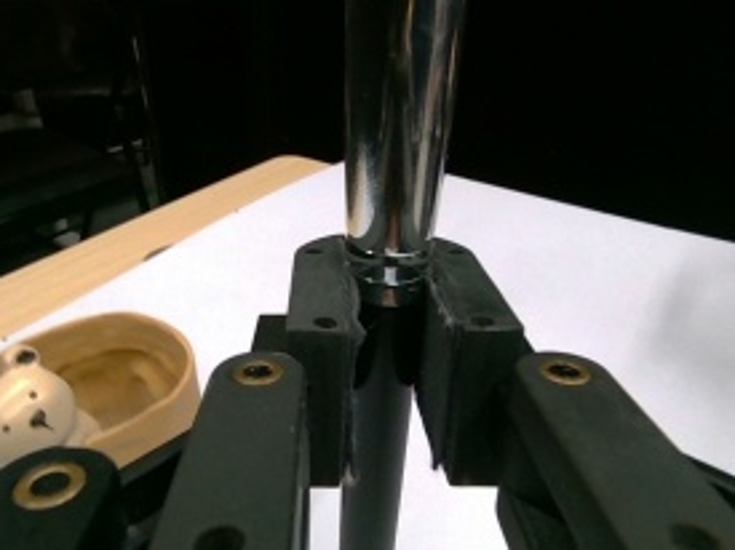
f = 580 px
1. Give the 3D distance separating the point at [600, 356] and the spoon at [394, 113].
approx. 30.4 centimeters
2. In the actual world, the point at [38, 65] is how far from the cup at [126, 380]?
approx. 99.9 centimeters
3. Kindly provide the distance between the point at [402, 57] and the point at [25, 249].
approx. 182.6 centimeters
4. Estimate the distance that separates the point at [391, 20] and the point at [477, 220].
approx. 43.3 centimeters
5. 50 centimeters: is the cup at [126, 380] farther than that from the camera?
no
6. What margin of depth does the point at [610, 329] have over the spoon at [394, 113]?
approx. 28.9 centimeters
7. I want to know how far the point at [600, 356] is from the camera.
approx. 34.4 centimeters
